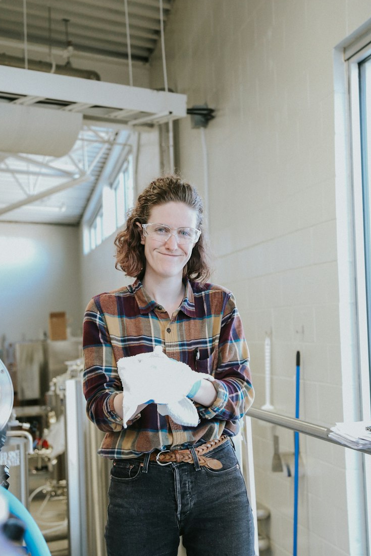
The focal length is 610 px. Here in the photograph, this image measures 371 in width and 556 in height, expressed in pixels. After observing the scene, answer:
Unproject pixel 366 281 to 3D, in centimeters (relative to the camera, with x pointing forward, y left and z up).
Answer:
(222, -65, -1)

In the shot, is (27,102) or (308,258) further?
(27,102)

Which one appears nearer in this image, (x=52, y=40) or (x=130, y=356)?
(x=130, y=356)

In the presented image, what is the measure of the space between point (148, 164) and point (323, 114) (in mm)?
3179

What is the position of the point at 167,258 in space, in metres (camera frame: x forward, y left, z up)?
(1.20, 0.03, 0.04)

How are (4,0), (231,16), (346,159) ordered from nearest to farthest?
1. (346,159)
2. (231,16)
3. (4,0)

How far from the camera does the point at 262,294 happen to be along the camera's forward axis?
2.93m

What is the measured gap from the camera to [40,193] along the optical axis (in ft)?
18.9

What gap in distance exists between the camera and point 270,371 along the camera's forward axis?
9.39 feet

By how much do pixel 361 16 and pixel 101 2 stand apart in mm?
2891

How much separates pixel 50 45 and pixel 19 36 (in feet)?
1.78

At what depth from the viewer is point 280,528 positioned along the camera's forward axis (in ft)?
9.09

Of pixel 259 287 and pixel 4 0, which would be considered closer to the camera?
pixel 259 287

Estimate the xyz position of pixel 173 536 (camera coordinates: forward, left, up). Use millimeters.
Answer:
(1134, 23, -486)

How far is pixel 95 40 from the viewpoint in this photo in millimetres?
5062

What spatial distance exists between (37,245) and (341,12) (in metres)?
10.1

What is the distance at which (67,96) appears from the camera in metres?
3.34

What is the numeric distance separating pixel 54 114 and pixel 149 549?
3.02 metres

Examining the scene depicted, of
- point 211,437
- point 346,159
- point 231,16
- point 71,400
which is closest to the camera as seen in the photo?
point 211,437

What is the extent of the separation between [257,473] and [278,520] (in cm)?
34

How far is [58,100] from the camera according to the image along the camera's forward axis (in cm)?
353

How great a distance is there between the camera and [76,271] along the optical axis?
12.0m

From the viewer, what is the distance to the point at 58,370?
7.47m
